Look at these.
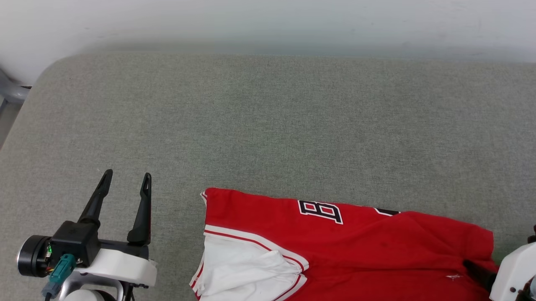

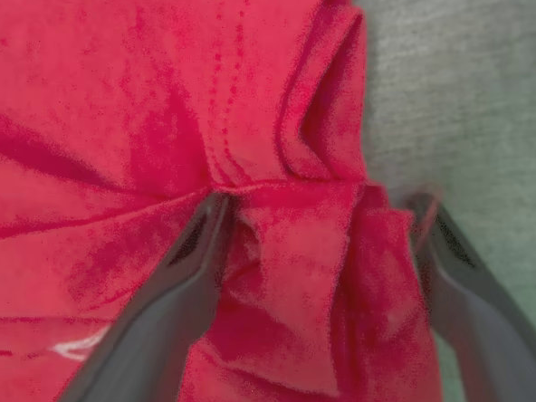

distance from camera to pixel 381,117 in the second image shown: 88 mm.
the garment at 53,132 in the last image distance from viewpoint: 106 mm.
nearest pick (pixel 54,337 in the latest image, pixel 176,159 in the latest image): Pixel 176,159 in the latest image.
